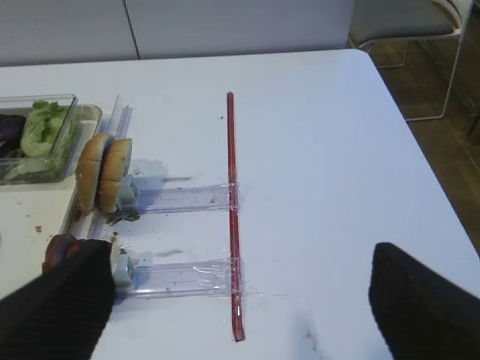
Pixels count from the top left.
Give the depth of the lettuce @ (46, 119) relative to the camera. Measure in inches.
20.4in or so.
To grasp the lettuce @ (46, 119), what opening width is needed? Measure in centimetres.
Approximately 4.9cm.
